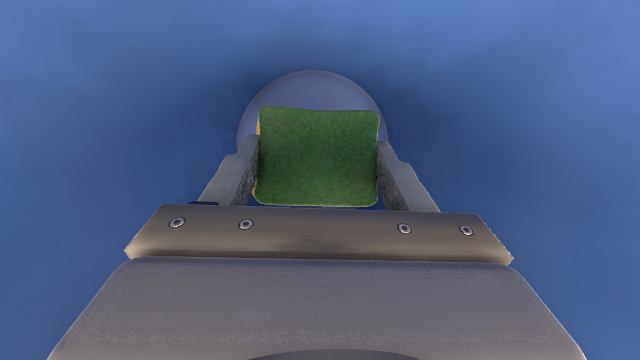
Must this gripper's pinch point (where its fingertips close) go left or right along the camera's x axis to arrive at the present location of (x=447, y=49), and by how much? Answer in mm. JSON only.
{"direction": "right", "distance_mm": 84}

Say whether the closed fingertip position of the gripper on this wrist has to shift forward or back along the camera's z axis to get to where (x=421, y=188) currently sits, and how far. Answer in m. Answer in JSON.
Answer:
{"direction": "back", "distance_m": 0.048}

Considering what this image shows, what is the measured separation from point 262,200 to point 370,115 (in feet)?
0.298

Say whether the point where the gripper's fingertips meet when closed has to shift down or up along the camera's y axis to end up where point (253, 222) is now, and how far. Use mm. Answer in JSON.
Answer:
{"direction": "down", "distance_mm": 35}

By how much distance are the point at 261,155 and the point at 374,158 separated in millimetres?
73

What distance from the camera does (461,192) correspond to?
0.602ft

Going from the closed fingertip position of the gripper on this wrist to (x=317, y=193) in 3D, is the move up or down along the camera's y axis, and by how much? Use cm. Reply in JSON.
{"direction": "down", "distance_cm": 3.0}

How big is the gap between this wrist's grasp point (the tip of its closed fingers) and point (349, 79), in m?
0.164

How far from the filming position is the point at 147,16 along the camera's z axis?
11.1 centimetres

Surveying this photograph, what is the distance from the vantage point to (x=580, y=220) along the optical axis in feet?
0.364

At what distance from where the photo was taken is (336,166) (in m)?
0.153

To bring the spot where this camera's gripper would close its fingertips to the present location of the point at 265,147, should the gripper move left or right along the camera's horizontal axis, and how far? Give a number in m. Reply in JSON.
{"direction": "left", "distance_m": 0.033}

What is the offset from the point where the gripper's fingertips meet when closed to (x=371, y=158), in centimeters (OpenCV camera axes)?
(3.5, 0.7, -1.3)

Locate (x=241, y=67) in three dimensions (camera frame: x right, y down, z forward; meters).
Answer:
(-0.072, -0.103, 0.208)

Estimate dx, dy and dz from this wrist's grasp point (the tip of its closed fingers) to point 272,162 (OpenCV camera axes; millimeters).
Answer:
(-29, 10, -16)

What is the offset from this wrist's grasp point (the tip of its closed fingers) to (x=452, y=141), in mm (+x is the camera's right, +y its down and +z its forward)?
(112, -11, 27)

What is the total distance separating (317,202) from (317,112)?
2.44 inches

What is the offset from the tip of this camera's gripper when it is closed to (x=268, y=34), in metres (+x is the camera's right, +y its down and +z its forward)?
(-0.040, -0.095, 0.019)

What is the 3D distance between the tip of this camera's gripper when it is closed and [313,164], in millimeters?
14

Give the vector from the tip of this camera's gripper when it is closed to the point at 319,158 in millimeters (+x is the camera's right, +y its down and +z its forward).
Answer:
(1, 7, -8)
